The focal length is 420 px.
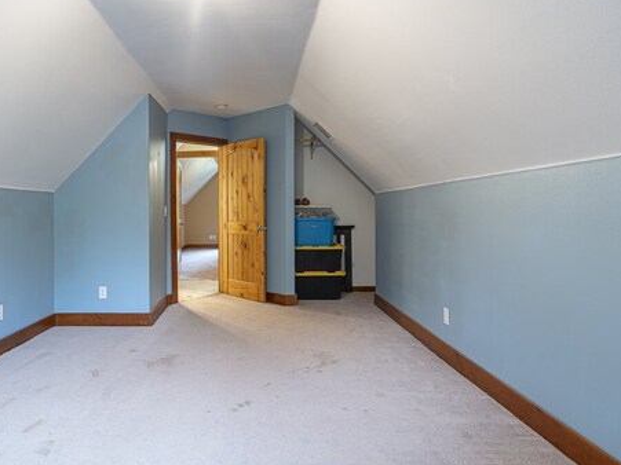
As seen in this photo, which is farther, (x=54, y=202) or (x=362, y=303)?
(x=362, y=303)

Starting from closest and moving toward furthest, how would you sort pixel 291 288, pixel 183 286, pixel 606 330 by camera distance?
pixel 606 330, pixel 291 288, pixel 183 286

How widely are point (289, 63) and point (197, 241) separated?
900 cm

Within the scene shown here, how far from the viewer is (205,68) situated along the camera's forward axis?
3.44 metres

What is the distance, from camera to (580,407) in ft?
6.27

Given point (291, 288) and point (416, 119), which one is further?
point (291, 288)

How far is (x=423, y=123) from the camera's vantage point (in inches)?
105

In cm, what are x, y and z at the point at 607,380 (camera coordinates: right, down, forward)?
(114, 57, 177)

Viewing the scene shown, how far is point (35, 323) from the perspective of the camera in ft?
11.4

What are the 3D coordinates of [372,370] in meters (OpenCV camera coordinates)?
(0.41, 0.92, 2.93)

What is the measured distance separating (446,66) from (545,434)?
178 centimetres

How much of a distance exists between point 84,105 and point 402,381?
3.06 meters

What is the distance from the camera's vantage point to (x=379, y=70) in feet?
8.34

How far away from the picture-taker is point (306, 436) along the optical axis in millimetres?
2069

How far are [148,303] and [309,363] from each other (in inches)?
69.1

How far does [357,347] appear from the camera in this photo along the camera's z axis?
11.2ft

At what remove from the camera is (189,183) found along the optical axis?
10.8 meters

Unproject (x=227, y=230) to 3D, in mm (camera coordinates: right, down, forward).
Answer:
(-1046, -32, 5228)

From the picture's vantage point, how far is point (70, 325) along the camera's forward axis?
12.5ft

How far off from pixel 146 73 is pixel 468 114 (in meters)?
2.69

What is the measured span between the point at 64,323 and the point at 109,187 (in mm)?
1338

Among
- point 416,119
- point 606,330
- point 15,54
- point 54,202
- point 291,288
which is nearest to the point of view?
point 606,330

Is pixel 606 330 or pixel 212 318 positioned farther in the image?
pixel 212 318
